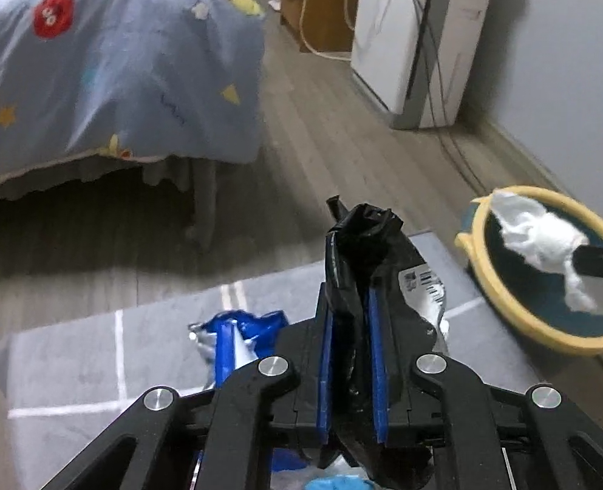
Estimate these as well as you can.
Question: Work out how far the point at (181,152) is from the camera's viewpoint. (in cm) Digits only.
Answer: 56.9

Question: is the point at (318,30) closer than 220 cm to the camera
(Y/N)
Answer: Y

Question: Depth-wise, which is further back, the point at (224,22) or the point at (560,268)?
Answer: point at (224,22)

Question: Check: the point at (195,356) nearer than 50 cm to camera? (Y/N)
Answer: Y

